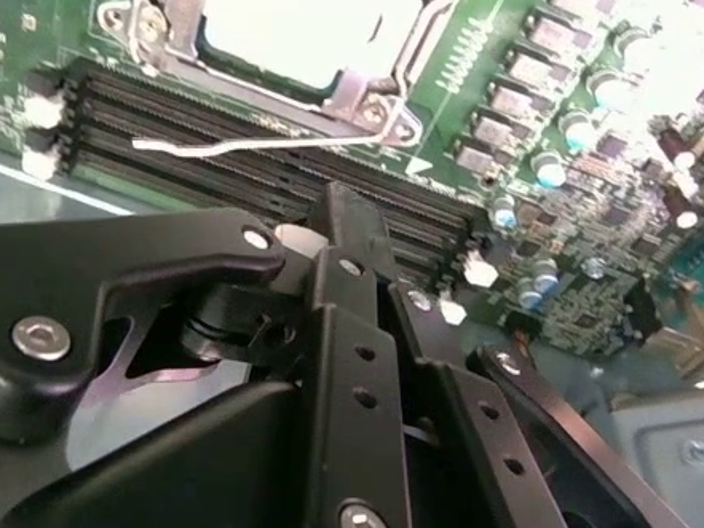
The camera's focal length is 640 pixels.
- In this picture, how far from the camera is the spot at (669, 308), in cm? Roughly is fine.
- About 22cm from the camera.
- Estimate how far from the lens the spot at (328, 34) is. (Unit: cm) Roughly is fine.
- 17cm.
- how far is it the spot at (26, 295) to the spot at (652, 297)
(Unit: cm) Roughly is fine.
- It's about 20cm.
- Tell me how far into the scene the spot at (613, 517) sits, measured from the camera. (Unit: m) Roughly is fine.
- Roughly 0.10m from the viewpoint.
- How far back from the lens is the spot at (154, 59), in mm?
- It's 186mm away.
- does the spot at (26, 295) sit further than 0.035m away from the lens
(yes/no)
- Yes
